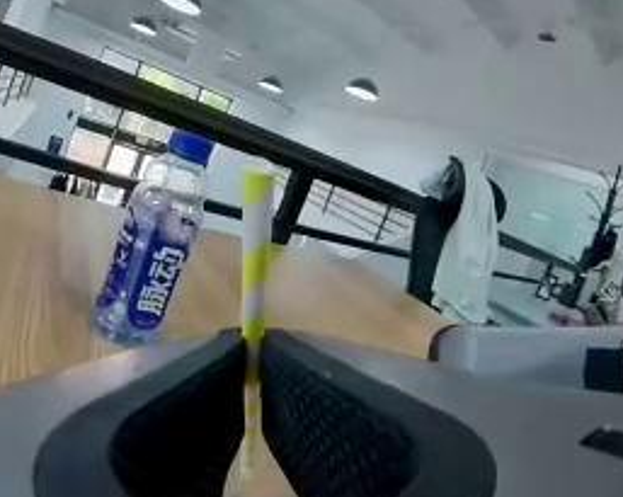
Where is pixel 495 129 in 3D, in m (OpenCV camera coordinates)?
(2.795, -1.642, 5.108)

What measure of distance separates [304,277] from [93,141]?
723.6 cm

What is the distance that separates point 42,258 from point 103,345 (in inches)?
6.42

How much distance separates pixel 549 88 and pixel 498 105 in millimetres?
771

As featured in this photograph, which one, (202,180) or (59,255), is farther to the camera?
(59,255)

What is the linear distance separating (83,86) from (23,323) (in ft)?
1.893

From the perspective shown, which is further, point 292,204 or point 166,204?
point 292,204

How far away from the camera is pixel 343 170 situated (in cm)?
111.3

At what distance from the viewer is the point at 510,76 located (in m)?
4.791

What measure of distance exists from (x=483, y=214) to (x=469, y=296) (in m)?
0.251

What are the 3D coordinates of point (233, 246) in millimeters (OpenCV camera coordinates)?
(-163, -2, 772)

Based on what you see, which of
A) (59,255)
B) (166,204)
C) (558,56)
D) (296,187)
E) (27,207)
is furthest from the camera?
(558,56)

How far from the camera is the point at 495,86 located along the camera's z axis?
4952mm

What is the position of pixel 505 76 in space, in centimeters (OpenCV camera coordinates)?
(296.1, -237.6, 482.5)

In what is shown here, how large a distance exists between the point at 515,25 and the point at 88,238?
535.8 centimetres

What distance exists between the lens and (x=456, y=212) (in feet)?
3.646

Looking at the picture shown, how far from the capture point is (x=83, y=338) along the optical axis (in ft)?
1.006

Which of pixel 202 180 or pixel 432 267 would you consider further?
pixel 432 267

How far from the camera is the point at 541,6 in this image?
3375mm

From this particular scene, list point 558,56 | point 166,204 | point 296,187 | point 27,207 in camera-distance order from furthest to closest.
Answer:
point 558,56, point 296,187, point 27,207, point 166,204

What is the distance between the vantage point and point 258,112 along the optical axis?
6940 millimetres

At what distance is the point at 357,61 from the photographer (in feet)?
19.855

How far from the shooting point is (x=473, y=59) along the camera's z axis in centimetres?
503.3
